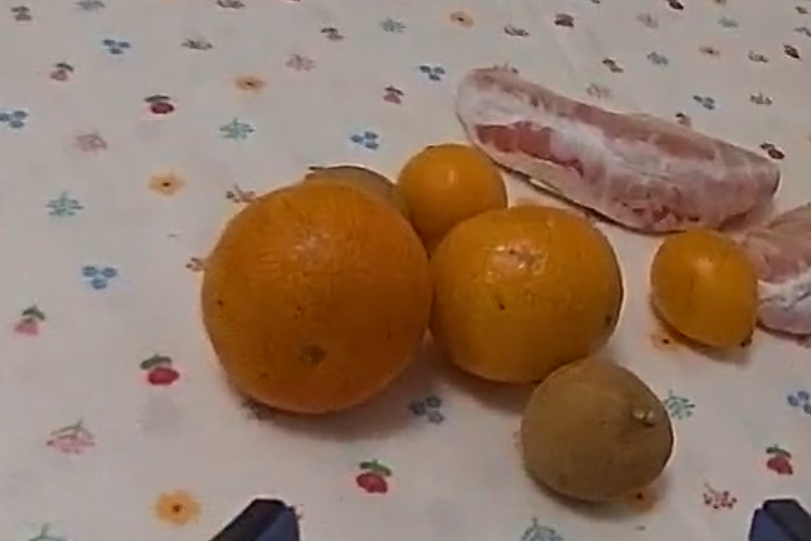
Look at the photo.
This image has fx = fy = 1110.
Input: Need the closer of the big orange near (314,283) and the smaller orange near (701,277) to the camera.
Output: Comparing how far the big orange near (314,283) and the smaller orange near (701,277) are from the camera, the nearer is the big orange.
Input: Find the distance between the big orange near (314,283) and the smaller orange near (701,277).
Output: The distance from the big orange near (314,283) to the smaller orange near (701,277) is 96 millimeters.
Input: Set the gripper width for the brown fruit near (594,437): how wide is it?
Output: Measured across, the brown fruit near (594,437) comes to 27 millimeters.
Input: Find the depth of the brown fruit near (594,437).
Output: The camera is separated from the brown fruit near (594,437) by 197 millimeters.
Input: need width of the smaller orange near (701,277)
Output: The breadth of the smaller orange near (701,277) is about 24 millimeters.
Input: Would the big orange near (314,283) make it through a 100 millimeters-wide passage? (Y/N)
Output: Y.
